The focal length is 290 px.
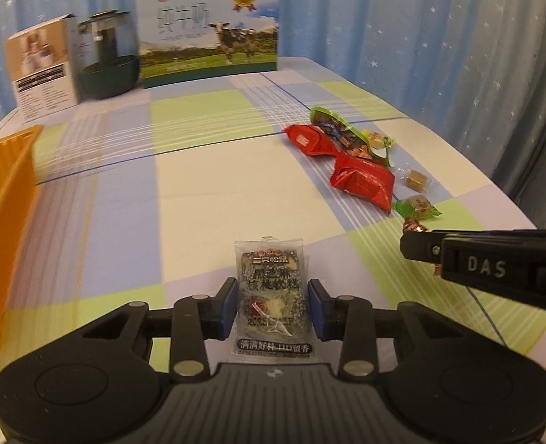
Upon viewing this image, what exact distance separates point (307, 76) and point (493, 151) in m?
0.802

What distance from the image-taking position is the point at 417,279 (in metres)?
0.199

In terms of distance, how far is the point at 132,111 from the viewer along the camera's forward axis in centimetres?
38.9

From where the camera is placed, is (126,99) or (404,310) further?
(126,99)

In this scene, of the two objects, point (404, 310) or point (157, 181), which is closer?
point (404, 310)

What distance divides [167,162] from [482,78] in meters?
1.020

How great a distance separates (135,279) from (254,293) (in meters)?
0.100

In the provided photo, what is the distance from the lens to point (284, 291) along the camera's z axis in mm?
144

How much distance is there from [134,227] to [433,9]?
0.949m

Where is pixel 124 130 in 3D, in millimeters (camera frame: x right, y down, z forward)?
(-203, -123, 343)

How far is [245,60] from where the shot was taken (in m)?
0.505

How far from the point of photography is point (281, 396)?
0.053 m

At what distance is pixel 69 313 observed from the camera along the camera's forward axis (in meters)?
0.162

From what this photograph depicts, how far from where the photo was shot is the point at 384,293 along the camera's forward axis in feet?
0.624

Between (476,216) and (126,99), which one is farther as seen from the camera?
(126,99)

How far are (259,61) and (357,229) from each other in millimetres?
441

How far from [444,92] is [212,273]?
3.320ft

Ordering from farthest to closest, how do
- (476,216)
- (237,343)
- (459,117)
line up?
1. (459,117)
2. (476,216)
3. (237,343)

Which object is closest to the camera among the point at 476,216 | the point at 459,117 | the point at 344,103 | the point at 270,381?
the point at 270,381

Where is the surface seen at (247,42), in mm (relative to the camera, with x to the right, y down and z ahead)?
(-50, -345, 482)

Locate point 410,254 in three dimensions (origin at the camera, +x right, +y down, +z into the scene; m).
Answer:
(0.090, 0.022, 0.175)

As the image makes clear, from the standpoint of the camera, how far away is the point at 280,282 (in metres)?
0.146

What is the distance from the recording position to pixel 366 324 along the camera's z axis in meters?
0.082
